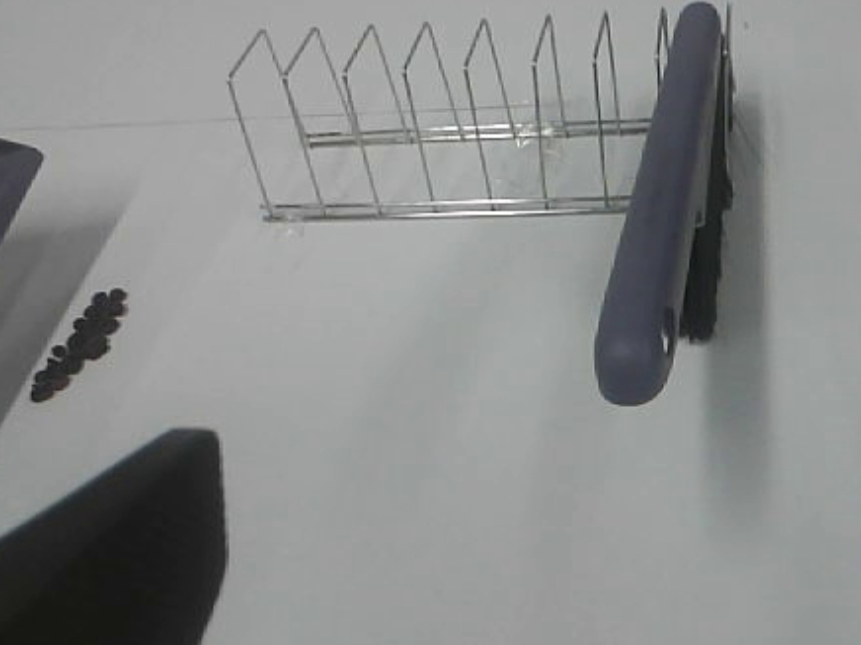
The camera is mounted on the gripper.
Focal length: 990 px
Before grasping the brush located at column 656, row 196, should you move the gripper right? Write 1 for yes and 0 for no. 1
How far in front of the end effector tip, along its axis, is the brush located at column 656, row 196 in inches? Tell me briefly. Roughly 11.9 in.
